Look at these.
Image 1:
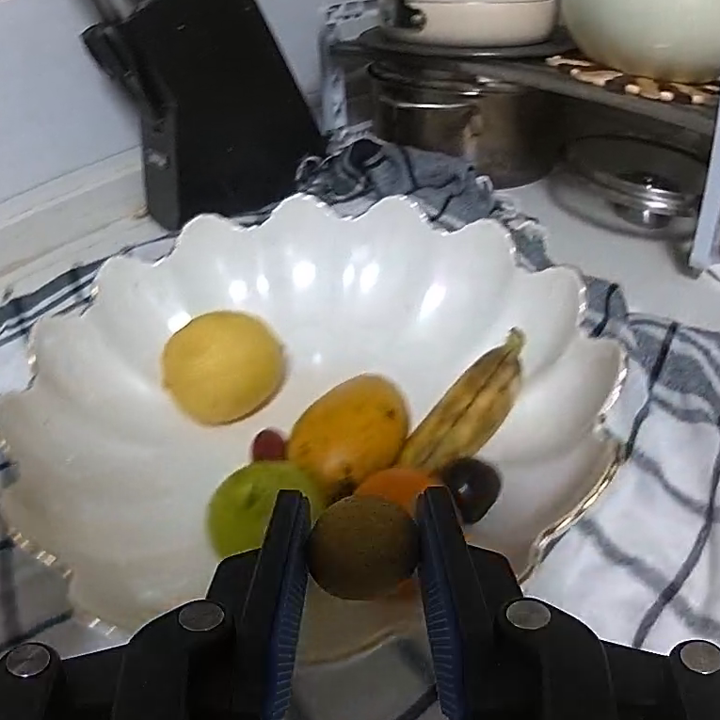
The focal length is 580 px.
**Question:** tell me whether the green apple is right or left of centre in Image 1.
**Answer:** left

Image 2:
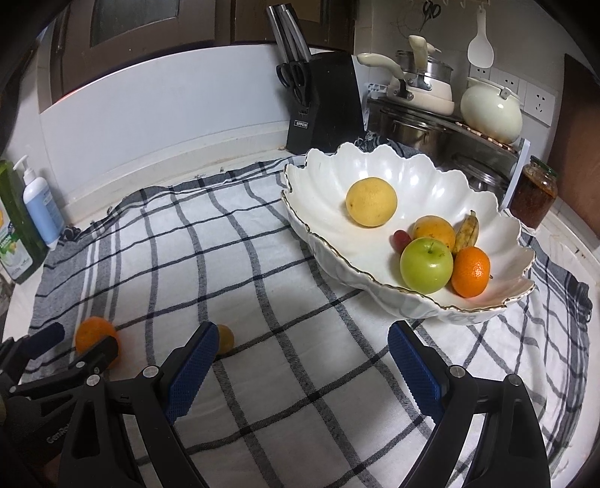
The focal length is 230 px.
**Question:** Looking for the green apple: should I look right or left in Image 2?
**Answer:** right

